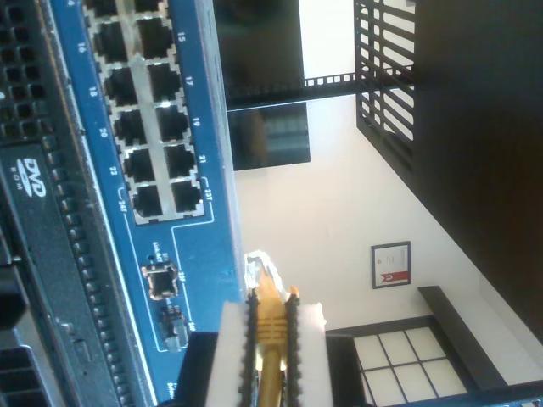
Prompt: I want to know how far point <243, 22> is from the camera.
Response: 92.4in

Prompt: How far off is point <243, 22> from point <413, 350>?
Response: 106.9in

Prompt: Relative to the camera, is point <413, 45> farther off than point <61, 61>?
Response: yes

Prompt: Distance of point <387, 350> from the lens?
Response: 154.1in

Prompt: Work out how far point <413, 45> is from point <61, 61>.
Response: 12.2in

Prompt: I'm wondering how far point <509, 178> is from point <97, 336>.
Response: 8.8in

